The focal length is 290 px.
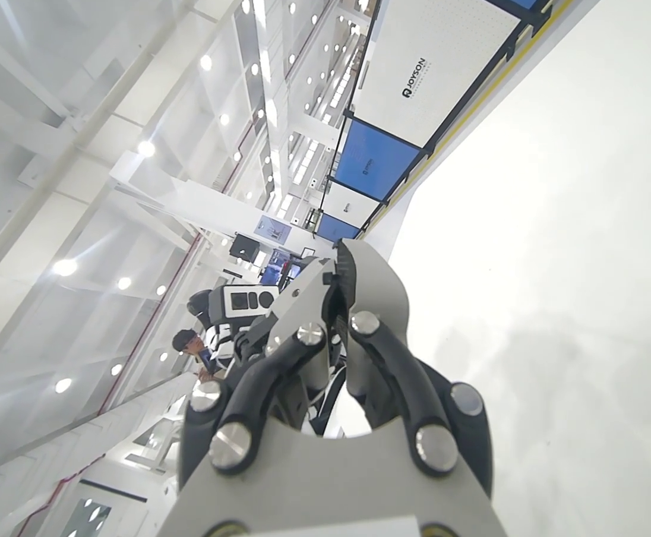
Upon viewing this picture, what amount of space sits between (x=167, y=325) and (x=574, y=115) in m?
8.499

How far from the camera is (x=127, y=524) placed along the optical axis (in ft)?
19.035

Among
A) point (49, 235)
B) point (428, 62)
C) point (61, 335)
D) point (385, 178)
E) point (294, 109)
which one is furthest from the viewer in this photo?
point (294, 109)

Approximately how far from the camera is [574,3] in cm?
133.0

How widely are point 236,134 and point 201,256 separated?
3.357 metres

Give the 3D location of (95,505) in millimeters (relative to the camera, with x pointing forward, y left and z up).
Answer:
(5843, 4700, -4888)

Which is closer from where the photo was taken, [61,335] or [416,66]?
[416,66]

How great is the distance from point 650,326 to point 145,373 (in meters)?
9.469

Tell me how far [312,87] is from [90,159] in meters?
5.170

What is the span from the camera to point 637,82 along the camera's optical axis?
0.182m

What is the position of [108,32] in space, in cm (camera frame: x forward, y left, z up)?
(423.7, 332.5, 364.5)

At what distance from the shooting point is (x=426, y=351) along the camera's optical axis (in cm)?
32.8

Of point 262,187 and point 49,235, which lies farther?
point 262,187

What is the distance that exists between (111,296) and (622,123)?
757.0cm

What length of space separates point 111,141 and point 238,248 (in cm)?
282.5

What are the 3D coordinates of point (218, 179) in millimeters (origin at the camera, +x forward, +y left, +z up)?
(7254, 2777, 2387)

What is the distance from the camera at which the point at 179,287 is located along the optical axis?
7184 mm

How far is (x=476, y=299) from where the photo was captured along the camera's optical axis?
0.897 feet

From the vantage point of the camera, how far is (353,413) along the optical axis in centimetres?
46.8

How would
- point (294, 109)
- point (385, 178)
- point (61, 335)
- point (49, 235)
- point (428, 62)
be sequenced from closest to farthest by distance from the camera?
point (428, 62) → point (385, 178) → point (49, 235) → point (61, 335) → point (294, 109)

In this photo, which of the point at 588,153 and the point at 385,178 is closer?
the point at 588,153

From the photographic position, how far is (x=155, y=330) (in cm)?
709.0

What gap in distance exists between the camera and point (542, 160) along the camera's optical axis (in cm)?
25.4
